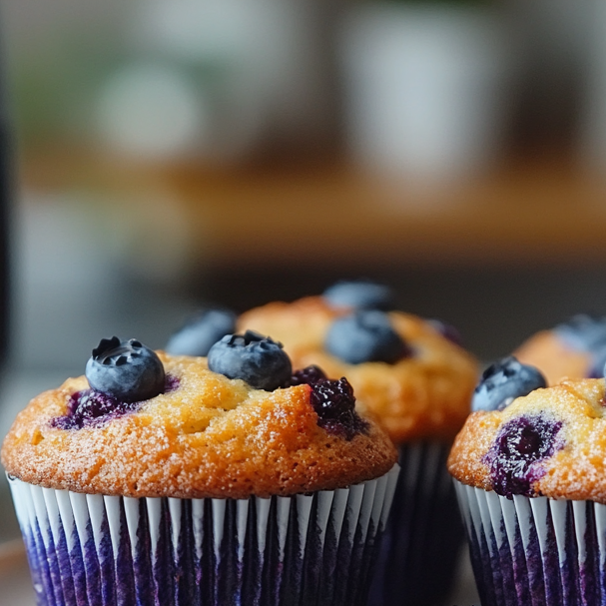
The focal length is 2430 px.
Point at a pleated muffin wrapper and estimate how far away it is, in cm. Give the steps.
Location: (200, 570)
Edges: (35, 577), (372, 563)
Apparent span = √((372 - 35)² + (577 - 563)²) = 337 px
Actual span ≈ 6.2 cm
Distance from the camera = focal length × actual span / apparent span = 2430 × 6.2 / 337 = 44.7 cm
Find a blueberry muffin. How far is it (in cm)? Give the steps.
Location: (199, 503)
Edges: (16, 507), (389, 496)
Apparent span = √((389 - 16)² + (507 - 496)²) = 373 px
Actual span ≈ 6.9 cm
Distance from the camera = focal length × actual span / apparent span = 2430 × 6.9 / 373 = 45.0 cm
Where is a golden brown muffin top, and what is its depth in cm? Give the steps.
Location: (196, 439)
Edges: (5, 439), (393, 447)
Apparent span = √((393 - 5)² + (447 - 439)²) = 388 px
Actual span ≈ 7.1 cm
Distance from the camera = focal length × actual span / apparent span = 2430 × 7.1 / 388 = 44.5 cm
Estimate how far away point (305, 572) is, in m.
0.445
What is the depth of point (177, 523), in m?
0.439
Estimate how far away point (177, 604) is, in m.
0.444
